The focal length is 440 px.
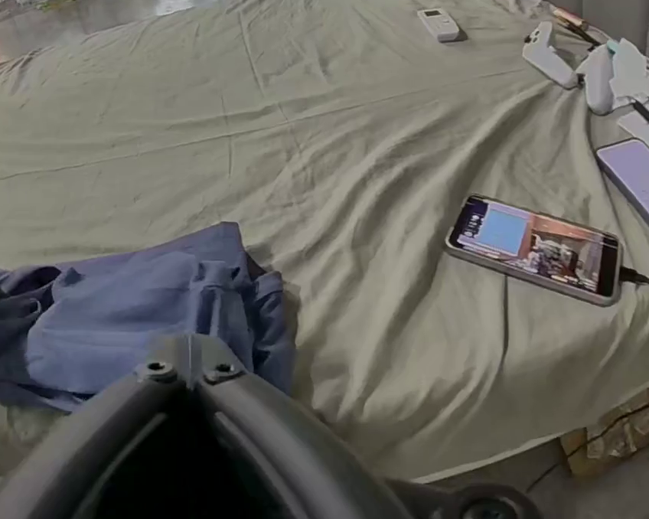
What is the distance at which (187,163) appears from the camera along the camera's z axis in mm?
484

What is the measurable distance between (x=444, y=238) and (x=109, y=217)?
33.8cm

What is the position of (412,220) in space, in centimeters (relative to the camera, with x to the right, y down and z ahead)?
(7.9, -3.2, 39.0)

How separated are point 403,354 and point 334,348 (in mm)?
50

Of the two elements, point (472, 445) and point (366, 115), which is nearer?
point (472, 445)

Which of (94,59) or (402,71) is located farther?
(94,59)

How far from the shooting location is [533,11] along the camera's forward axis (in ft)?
2.25

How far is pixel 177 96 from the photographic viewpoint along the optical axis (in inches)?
23.99

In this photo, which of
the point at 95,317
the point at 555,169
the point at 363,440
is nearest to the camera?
the point at 95,317

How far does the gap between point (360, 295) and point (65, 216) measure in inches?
13.32

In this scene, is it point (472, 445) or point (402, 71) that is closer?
point (472, 445)

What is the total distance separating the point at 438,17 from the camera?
68.8cm

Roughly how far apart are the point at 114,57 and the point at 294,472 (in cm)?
96.7

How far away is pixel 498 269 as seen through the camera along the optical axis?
0.35 meters

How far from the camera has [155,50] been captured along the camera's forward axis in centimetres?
78.2

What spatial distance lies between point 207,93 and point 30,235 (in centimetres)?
34.4

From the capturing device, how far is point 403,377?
0.981 ft

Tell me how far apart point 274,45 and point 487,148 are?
1.482ft

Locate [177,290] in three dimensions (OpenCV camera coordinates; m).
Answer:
(-0.090, 0.021, 0.262)

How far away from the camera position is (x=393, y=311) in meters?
0.33

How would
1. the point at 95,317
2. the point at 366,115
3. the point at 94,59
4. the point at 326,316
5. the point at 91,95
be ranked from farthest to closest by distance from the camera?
the point at 94,59, the point at 91,95, the point at 366,115, the point at 326,316, the point at 95,317

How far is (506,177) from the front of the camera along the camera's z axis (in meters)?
0.42

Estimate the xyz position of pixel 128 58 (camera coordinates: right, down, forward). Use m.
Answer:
(-0.397, -0.415, 0.767)
